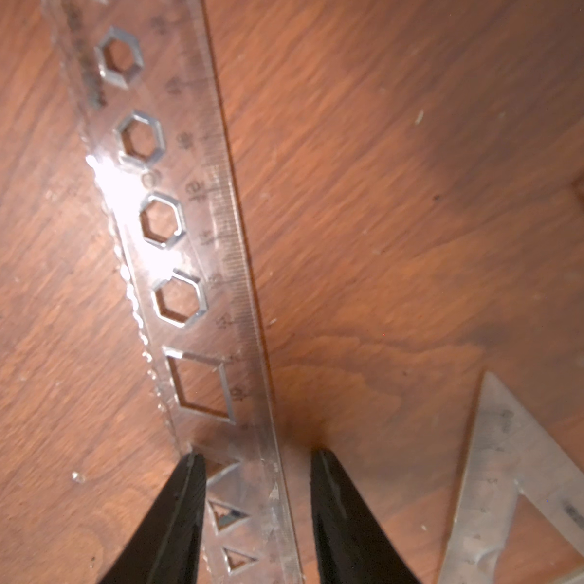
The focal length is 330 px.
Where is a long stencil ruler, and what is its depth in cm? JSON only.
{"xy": [135, 47], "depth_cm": 6.7}
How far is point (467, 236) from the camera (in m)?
0.074
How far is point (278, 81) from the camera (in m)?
0.067
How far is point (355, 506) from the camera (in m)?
0.072
